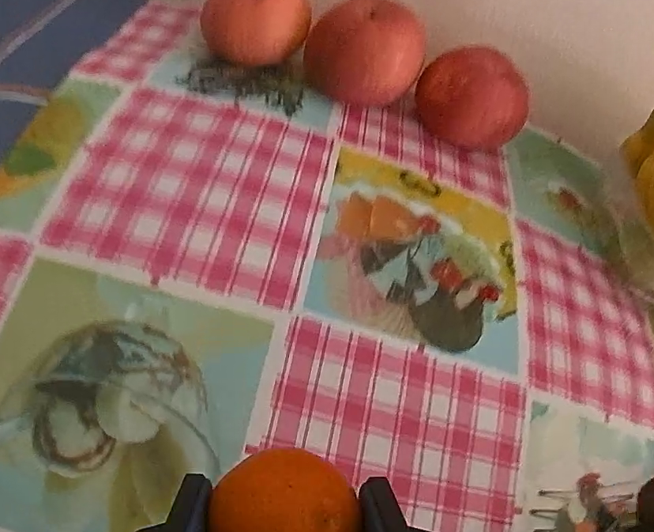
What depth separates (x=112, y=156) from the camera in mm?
233

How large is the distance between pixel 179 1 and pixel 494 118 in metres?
0.264

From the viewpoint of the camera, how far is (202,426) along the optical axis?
0.176m

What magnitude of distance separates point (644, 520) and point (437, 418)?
10.4 centimetres

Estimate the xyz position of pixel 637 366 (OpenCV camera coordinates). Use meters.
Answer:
(0.202, 0.054, 0.263)

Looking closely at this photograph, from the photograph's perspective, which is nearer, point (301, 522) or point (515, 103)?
point (301, 522)

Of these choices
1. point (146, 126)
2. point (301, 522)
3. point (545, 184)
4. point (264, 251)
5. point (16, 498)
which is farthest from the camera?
point (545, 184)

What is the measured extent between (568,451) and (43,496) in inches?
9.64

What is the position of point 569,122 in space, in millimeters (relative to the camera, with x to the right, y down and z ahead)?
(213, -135, 379)

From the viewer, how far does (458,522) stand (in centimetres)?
18.3

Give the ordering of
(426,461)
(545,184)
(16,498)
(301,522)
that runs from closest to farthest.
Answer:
(301,522)
(16,498)
(426,461)
(545,184)

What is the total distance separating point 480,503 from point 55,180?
0.257 m

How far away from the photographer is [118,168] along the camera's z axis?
0.229 m

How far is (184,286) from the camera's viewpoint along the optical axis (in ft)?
0.672

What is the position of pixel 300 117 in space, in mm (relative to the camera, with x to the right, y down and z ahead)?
(-15, -93, 291)

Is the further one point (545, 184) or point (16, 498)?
point (545, 184)

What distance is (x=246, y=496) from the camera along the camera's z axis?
92 millimetres

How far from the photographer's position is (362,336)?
0.711ft

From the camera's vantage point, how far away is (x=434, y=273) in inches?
9.74

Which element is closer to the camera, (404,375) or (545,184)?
(404,375)

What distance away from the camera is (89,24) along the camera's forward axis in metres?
0.307

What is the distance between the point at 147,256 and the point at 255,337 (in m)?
0.062

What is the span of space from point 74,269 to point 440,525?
195mm
